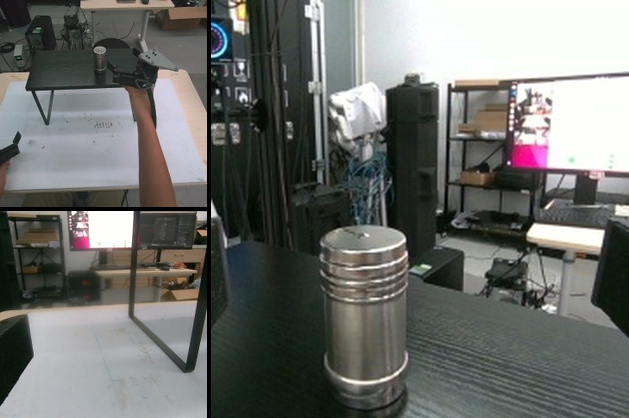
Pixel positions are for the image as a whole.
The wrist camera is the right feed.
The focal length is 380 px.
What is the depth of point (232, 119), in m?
1.275
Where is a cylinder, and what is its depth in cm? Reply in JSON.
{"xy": [363, 317], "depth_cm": 16.6}
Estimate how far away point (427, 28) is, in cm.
308.6
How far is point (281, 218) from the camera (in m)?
1.465
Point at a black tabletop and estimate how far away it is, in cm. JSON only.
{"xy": [511, 357], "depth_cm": 21.7}
